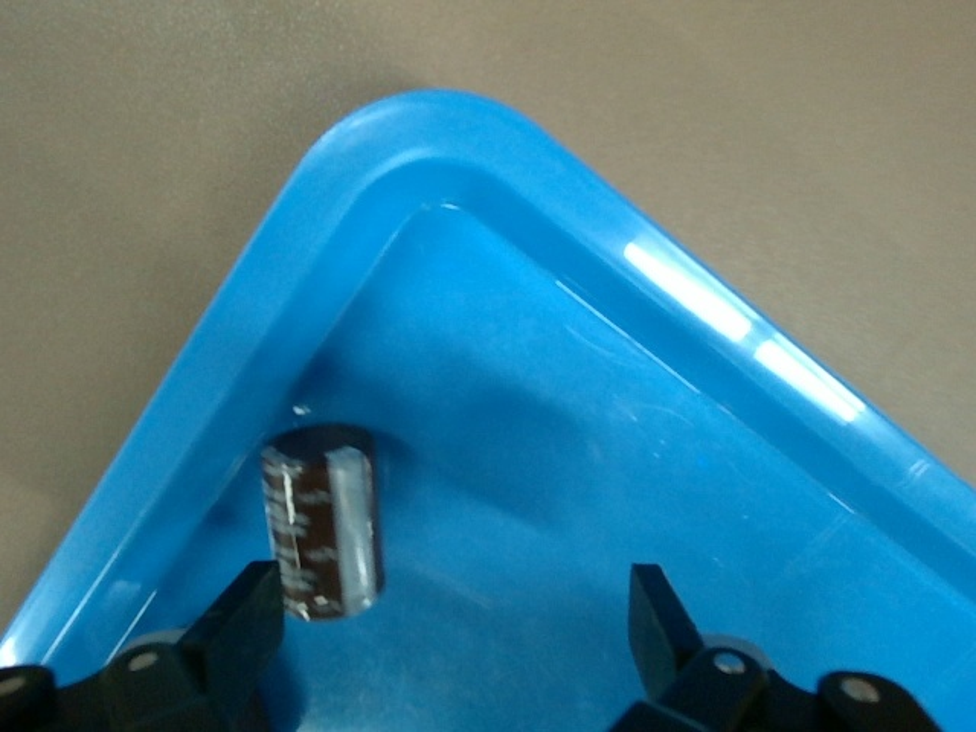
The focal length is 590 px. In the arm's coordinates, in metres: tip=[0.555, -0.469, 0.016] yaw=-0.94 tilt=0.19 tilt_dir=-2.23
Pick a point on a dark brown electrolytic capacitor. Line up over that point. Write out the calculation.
Dark brown electrolytic capacitor: at (321, 523)
Where the gripper would land: (456, 555)
Gap right in the picture ≈ -0.032 m
Gap up in the picture ≈ 0.029 m
Picture right, in the arm's axes = (cos(yaw), sin(yaw)) = (cos(-0.94), sin(-0.94)) = (0.590, -0.808)
Picture up, in the arm's axes = (-sin(yaw), cos(yaw)) = (0.808, 0.590)
Move = gap right * picture right + gap up * picture up = -0.032 * (0.590, -0.808) + 0.029 * (0.808, 0.590) = (0.005, 0.043) m
Target = tip + move = (0.555, -0.469) + (0.005, 0.043) = (0.560, -0.426) m
Length of the move = sqrt(0.005^2 + 0.043^2) = 0.043 m
Lined up to begin with (within 0.02 m)? 0.043 >= 0.02, so no
